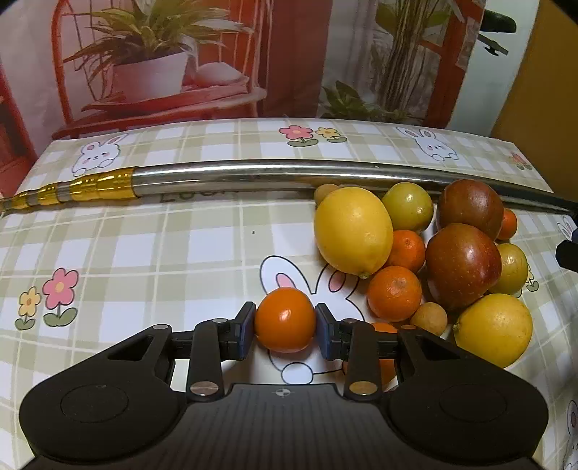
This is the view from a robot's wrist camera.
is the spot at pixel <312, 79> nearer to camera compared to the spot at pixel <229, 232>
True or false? False.
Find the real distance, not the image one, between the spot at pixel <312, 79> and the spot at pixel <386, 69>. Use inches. ~6.8 inches.
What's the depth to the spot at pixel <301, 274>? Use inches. ~7.8 inches.
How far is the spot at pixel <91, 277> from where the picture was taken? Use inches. ~7.1 inches.
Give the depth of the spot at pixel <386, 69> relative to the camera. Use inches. ~18.6 inches.
